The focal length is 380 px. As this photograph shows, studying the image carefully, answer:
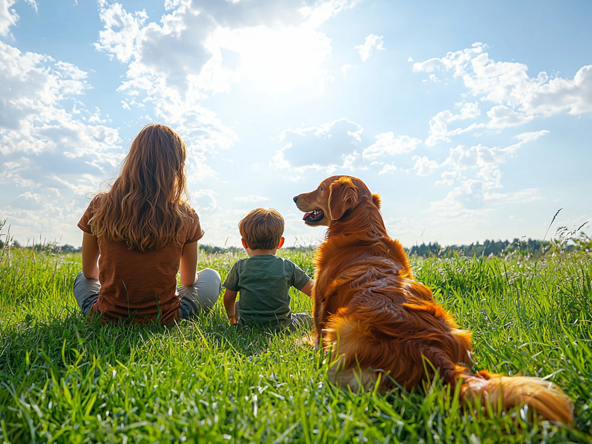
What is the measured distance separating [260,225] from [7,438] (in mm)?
2472

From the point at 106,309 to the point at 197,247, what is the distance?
99 centimetres

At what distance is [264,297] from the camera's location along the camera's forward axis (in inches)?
142

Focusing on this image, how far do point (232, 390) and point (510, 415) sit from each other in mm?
1238

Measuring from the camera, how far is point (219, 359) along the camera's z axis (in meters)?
2.36

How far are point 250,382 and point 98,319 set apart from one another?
1.90m

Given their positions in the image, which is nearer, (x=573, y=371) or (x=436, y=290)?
(x=573, y=371)

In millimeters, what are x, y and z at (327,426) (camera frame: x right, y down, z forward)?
(130, 856, 1600)

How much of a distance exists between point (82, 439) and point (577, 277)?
13.2 feet

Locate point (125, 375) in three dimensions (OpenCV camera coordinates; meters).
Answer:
(-0.90, 0.81, 1.95)

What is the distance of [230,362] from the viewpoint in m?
2.32

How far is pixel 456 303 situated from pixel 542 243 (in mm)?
2027

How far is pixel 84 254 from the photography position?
365cm

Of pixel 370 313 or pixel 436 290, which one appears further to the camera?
pixel 436 290

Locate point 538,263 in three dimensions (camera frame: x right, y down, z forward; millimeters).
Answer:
(3026, 516, 4922)

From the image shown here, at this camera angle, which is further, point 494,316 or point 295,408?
point 494,316

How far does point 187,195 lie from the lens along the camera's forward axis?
11.9 feet

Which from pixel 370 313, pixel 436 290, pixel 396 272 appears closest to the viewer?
pixel 370 313

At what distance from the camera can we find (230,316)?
387 centimetres

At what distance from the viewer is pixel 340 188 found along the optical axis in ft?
11.6

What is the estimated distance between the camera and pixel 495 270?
16.6ft

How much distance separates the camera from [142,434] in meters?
1.49

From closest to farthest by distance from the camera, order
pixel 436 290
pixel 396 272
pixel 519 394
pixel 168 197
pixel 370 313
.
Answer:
1. pixel 519 394
2. pixel 370 313
3. pixel 396 272
4. pixel 168 197
5. pixel 436 290
